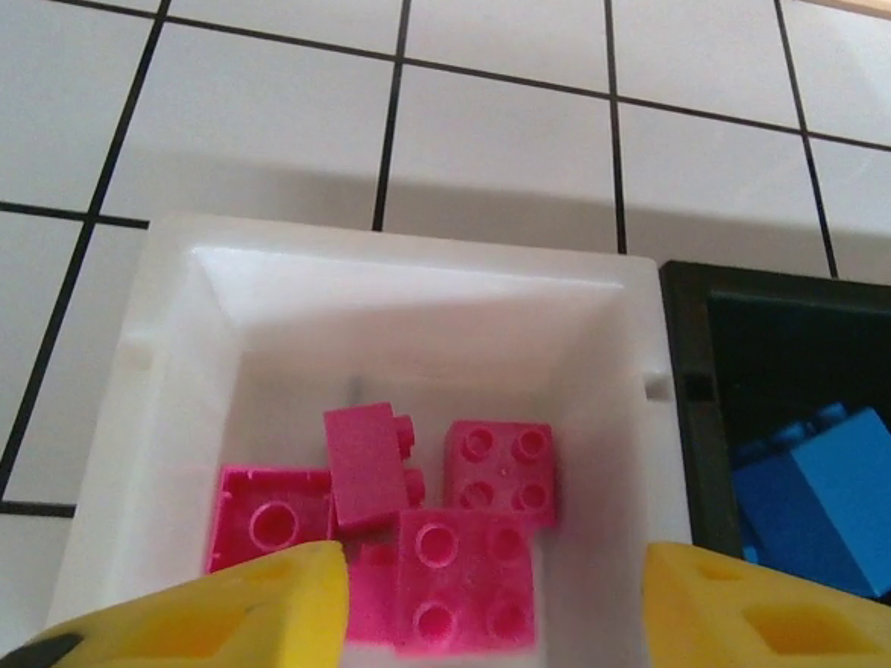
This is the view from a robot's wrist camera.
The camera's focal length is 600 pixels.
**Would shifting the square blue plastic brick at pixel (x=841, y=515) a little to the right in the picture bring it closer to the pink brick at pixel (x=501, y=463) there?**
No.

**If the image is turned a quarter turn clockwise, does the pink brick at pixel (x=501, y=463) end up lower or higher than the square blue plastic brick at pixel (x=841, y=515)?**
Higher.

